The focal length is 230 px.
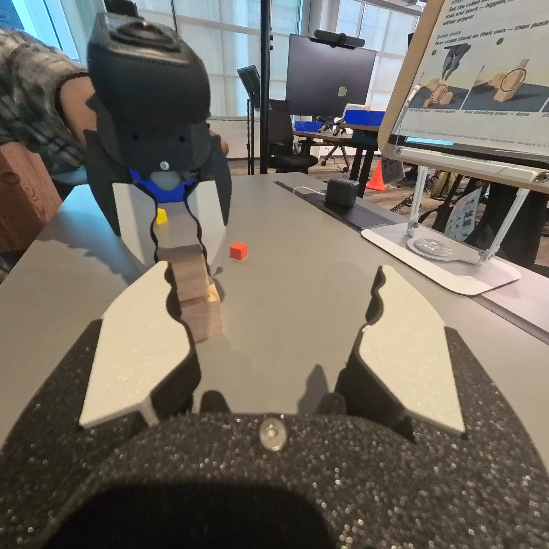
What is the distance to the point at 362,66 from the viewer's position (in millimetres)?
3954

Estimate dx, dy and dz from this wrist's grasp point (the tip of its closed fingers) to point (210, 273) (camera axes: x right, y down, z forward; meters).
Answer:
(-0.064, 0.009, 0.089)

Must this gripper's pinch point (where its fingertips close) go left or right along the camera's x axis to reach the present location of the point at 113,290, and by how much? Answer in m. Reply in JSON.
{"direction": "left", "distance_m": 0.212}

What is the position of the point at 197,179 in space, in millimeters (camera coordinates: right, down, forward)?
(-68, -84, 202)

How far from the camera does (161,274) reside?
10.6 cm

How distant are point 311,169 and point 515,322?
4.925 m

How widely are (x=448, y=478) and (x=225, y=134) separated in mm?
5635

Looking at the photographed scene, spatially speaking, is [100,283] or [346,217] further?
[346,217]

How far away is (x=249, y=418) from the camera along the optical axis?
0.170ft

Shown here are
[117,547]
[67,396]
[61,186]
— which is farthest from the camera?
[61,186]

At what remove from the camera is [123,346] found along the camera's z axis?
0.072 m

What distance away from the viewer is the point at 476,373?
67 millimetres

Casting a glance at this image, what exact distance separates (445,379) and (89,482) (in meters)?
0.085

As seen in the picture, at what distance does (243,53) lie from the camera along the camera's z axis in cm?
426.8

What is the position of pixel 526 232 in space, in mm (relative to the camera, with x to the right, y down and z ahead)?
(627, -106, 572)

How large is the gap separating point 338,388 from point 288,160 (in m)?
2.604

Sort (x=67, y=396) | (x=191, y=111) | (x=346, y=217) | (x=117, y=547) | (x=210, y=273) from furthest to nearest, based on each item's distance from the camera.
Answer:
(x=346, y=217)
(x=210, y=273)
(x=191, y=111)
(x=67, y=396)
(x=117, y=547)

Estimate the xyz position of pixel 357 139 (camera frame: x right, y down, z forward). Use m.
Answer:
(0.733, -1.191, 2.039)

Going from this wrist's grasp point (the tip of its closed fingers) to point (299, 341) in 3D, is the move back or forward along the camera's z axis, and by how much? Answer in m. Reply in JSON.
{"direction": "forward", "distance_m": 0.107}

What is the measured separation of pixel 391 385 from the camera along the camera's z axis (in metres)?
0.063

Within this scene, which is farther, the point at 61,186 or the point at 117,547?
the point at 61,186

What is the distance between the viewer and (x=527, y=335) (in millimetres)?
272

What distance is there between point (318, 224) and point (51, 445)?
51.3cm

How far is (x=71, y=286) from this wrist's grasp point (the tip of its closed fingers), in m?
0.318

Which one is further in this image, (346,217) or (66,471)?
(346,217)

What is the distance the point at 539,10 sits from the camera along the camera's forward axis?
0.825ft
